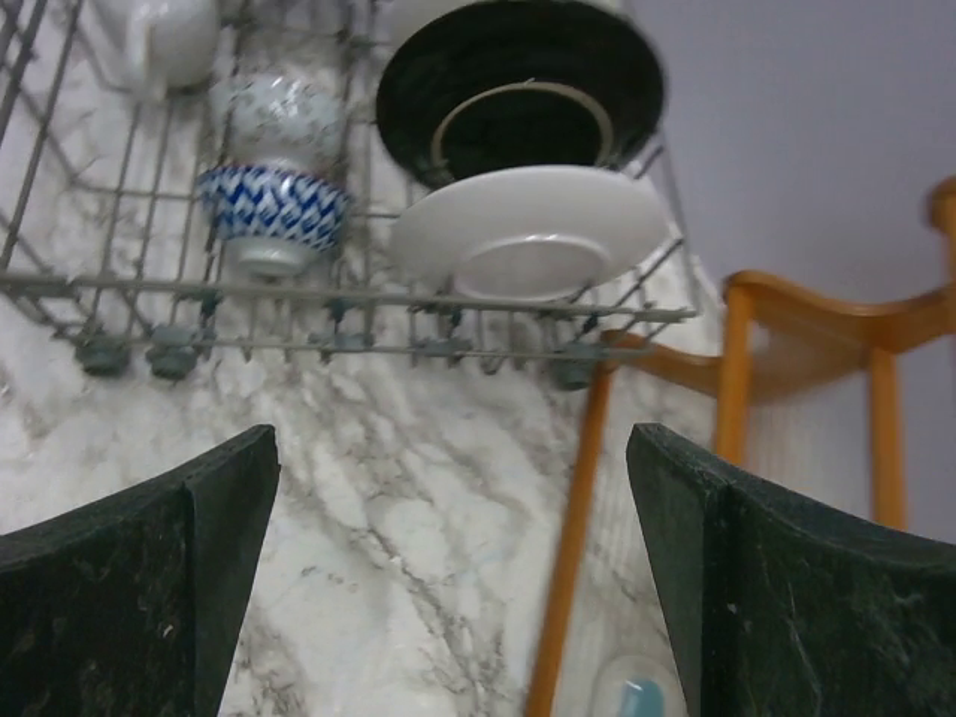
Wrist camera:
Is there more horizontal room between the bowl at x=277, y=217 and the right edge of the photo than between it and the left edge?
yes
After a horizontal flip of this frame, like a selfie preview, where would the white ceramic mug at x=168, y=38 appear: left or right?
right
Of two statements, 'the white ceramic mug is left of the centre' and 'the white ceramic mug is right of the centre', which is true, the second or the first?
the first
